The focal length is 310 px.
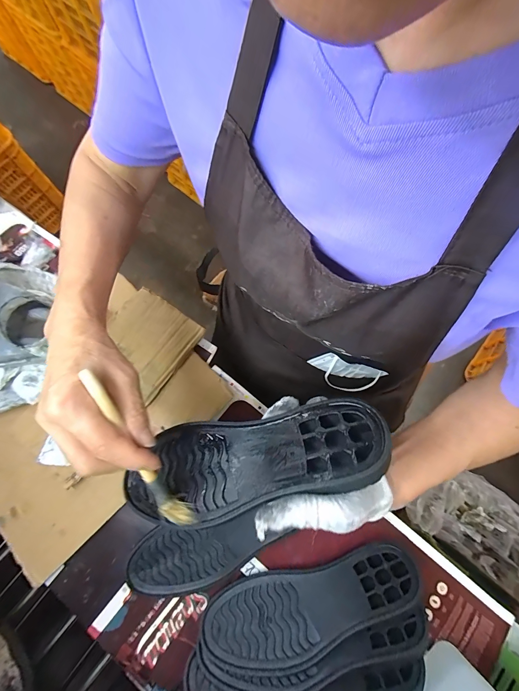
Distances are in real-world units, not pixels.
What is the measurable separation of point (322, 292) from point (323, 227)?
0.05 metres

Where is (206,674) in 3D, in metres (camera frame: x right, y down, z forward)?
(-0.056, 0.346, 0.322)

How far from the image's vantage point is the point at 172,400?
1.323 ft

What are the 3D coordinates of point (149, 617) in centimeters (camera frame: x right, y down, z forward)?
(-13.0, 32.1, 36.1)

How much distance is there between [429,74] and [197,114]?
6.09 inches

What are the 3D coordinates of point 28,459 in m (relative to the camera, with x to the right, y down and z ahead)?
(-0.296, 0.146, 0.392)

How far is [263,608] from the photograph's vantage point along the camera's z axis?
13.61 inches

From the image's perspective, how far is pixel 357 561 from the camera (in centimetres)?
35.3

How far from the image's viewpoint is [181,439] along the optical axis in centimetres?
28.8

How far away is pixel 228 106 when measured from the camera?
0.652 ft

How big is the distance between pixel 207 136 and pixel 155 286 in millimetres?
1170

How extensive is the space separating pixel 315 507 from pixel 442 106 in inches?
9.05

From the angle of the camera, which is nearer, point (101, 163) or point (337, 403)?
point (337, 403)

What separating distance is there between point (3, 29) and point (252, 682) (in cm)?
258.3

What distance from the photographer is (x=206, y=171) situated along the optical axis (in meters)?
0.25

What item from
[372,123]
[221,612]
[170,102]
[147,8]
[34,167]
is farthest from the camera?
[34,167]

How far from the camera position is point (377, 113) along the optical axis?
14.5 centimetres

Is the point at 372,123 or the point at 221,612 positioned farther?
the point at 221,612

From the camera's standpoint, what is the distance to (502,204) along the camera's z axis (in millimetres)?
144

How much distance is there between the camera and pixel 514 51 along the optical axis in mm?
114

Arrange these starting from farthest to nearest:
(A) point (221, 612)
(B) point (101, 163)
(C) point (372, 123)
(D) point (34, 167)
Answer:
(D) point (34, 167) → (A) point (221, 612) → (B) point (101, 163) → (C) point (372, 123)

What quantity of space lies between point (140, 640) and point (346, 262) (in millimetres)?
469

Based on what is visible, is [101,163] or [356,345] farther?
[101,163]
